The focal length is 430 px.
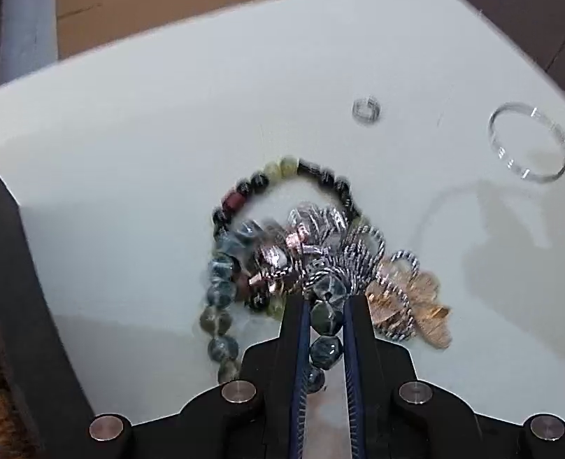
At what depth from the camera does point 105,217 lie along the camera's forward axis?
164mm

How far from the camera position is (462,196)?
18.4 cm

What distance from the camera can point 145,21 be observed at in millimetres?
870

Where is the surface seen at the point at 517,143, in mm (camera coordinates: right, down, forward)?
(125, -44, 202)

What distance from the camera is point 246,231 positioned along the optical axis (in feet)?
0.530

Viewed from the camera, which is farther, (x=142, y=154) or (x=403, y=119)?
(x=403, y=119)

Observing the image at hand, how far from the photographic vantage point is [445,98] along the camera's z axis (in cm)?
21.2

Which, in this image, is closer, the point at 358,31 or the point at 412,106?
the point at 412,106

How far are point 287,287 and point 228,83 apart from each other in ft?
0.356

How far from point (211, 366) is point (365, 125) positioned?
0.421 ft

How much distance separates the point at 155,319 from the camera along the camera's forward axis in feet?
0.487

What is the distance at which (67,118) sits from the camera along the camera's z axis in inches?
7.24

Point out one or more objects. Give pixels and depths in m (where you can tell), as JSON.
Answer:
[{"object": "white table", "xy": [152, 159], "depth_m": 0.178}, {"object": "grey-green bead bracelet", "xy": [324, 344]}]

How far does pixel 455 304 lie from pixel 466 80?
134mm

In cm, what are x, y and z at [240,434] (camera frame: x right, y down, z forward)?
(-0.8, 3.8, 7.4)

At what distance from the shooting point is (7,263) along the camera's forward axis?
11.4cm

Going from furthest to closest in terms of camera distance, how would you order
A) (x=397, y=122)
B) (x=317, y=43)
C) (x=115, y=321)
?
(x=317, y=43)
(x=397, y=122)
(x=115, y=321)

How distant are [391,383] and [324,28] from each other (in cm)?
20.6
